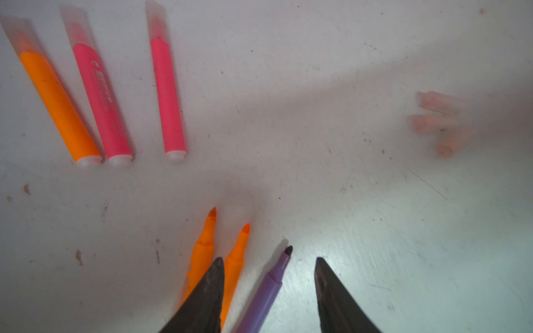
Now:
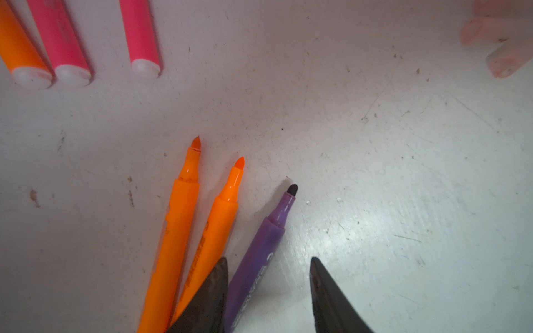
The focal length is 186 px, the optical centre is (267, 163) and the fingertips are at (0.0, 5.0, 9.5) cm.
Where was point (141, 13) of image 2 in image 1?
[174, 112]
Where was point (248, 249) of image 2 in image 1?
[253, 299]
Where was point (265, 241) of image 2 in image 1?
[267, 294]
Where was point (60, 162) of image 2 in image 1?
[102, 226]
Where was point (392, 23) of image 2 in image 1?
[362, 115]
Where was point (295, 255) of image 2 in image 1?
[290, 303]
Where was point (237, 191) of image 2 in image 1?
[244, 251]
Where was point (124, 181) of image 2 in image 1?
[153, 242]
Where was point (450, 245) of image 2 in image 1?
[414, 292]
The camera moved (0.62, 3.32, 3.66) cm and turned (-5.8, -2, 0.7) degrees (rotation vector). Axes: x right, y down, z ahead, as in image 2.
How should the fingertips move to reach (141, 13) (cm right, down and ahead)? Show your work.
Match in image 1: (174, 112)
Lens distortion: small
With the camera's turn undone = (174, 112) rotated by (5.8, 2, -0.7) degrees = (178, 93)
Shift in y = 93 - 13 = 80 px
Pixels from centre = 93 - 163 = -70 px
Depth = (focal length * move down - pixels from centre * move ahead) / shift = (186 * 3.32 - (-70) * 3.66) / 80 = (617.52 - (-256.2)) / 80 = 873.72 / 80 = 10.9 cm
Right of the camera ~ -7.4 cm
Down from the camera ~ -8.3 cm
Offset = (right, down, depth) - fingertips = (-7.4, -8.3, 10.9) - (0.0, 5.0, 9.5) = (-7.4, -13.3, 1.4) cm
Would the fingertips close on that exact spot? no
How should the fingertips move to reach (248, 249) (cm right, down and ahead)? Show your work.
Match in image 1: (253, 299)
Lens distortion: small, but non-square pixels can throw off triangulation
Depth ~ 11.2 cm
Right of the camera ~ -1.1 cm
Down from the camera ~ 4.8 cm
Offset = (right, down, depth) - fingertips = (-1.1, 4.8, 11.2) - (0.0, 5.0, 9.5) = (-1.1, -0.2, 1.7) cm
Would the fingertips close on that exact spot? no
